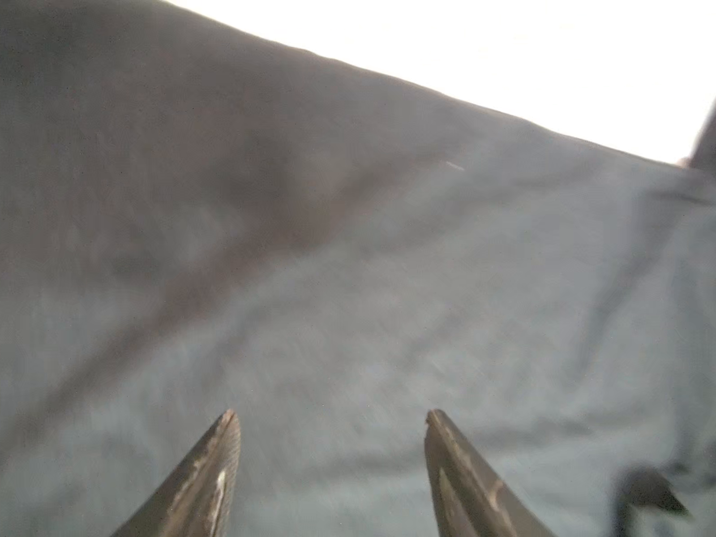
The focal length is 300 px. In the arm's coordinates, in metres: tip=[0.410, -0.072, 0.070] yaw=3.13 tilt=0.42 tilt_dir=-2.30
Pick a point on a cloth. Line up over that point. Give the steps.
Cloth: pixel (215, 221)
Where the gripper would land: (298, 352)
Offset right in the picture ≈ -0.035 m
Offset up in the picture ≈ 0.061 m
Picture right, in the arm's axes = (cos(yaw), sin(yaw)) = (cos(3.13), sin(3.13)) = (-1.000, 0.012)
Picture up, in the arm's axes = (-sin(yaw), cos(yaw)) = (-0.012, -1.000)
Move = offset right * picture right + offset up * picture up = -0.035 * (-1.000, 0.012) + 0.061 * (-0.012, -1.000) = (0.034, -0.061) m
Goal = tip + move = (0.410, -0.072) + (0.034, -0.061) = (0.444, -0.133) m
Distance to move = sqrt(0.034^2 + (-0.061)^2) = 0.070 m
Lined up before moving (within 0.02 m)? 0.070 >= 0.02, so no
